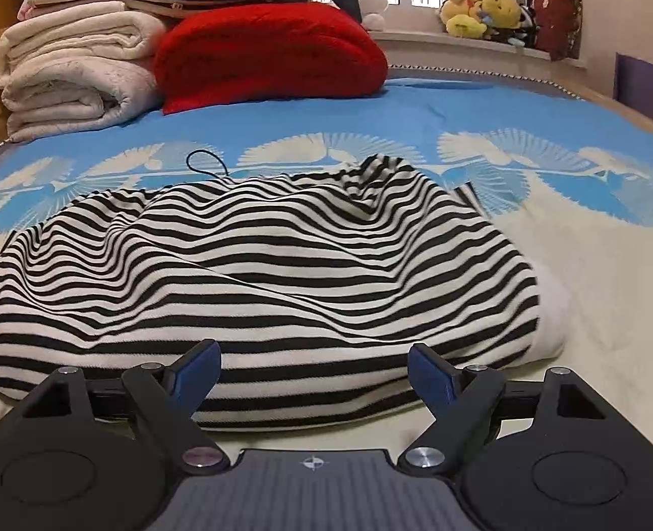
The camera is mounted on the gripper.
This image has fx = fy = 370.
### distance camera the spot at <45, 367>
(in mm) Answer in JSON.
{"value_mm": 173}

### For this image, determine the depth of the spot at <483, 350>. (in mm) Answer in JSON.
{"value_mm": 220}

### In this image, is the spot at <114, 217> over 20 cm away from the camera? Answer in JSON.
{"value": true}

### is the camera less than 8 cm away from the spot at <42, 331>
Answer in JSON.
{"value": false}

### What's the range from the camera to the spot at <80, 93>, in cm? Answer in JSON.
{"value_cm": 76.9}

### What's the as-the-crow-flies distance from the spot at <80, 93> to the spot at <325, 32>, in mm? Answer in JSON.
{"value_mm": 655}

